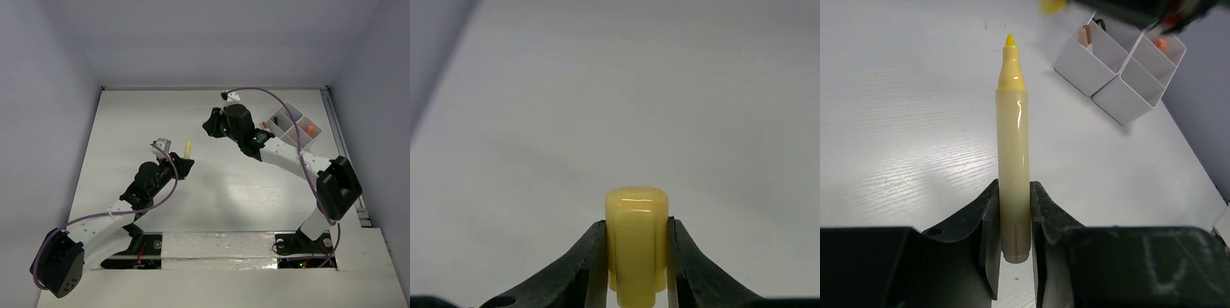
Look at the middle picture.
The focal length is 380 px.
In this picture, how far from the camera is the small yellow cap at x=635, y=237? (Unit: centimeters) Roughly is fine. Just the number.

13

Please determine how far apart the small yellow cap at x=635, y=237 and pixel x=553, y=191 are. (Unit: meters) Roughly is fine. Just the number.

0.31

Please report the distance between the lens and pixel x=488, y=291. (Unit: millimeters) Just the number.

431

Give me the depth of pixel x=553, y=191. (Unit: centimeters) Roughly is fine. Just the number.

43

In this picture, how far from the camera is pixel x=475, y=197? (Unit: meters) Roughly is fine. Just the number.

0.49

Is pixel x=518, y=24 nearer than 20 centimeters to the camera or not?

no

